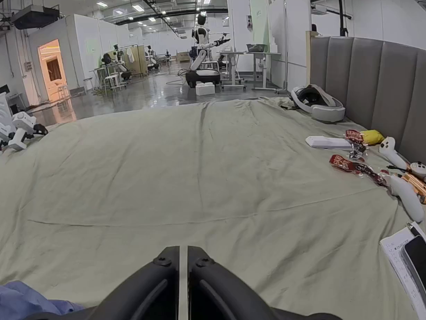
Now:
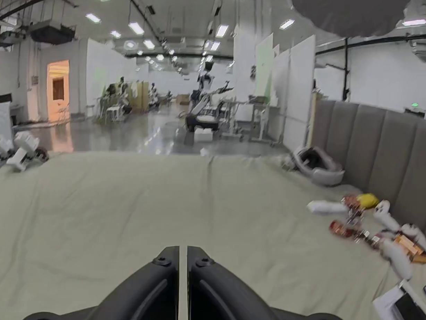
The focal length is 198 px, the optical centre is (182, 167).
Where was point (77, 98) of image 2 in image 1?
[74, 73]
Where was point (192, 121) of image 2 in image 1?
[192, 77]
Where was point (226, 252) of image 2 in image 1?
[216, 187]
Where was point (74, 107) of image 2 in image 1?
[72, 83]
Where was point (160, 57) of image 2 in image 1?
[152, 19]
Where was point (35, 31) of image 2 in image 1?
[19, 20]
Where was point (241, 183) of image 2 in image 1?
[236, 124]
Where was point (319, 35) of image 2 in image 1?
out of view
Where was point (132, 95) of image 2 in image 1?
[129, 60]
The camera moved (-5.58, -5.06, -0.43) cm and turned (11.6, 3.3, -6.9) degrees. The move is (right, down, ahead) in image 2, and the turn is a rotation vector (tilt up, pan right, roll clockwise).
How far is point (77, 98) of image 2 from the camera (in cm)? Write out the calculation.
Match in image 1: (74, 73)
Lens distortion: too large to triangulate
Depth ≈ 614.7 cm
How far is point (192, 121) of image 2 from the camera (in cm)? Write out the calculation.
Match in image 1: (192, 77)
Lens distortion: too large to triangulate
Depth ≈ 404.8 cm
